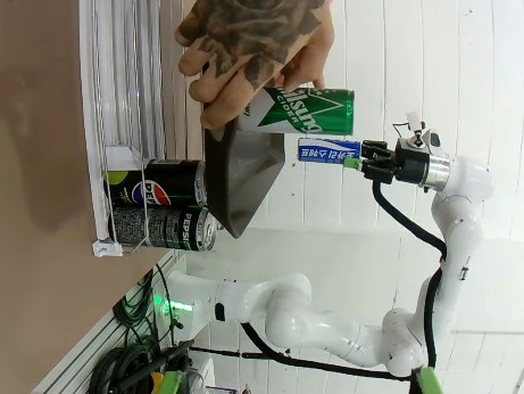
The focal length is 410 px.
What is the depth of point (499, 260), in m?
1.81
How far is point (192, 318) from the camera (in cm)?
108.0
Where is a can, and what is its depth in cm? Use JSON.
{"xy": [173, 181], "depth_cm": 47.4}
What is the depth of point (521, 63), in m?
1.48
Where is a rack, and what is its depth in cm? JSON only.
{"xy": [140, 112], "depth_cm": 58.6}
